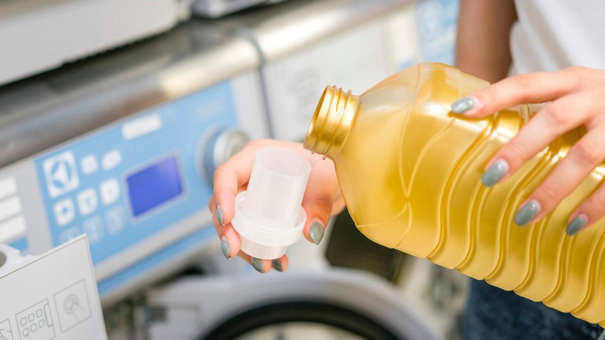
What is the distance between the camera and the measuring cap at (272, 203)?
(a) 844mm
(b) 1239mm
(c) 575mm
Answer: (c) 575mm
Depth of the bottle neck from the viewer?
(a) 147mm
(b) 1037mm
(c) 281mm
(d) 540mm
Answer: (d) 540mm
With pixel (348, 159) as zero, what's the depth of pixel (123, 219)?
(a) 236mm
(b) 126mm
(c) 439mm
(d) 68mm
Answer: (a) 236mm
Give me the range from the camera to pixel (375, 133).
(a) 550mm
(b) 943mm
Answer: (a) 550mm
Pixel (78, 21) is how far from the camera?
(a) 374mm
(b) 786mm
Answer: (b) 786mm
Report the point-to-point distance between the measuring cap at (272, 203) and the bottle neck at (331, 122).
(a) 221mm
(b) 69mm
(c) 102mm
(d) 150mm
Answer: (b) 69mm
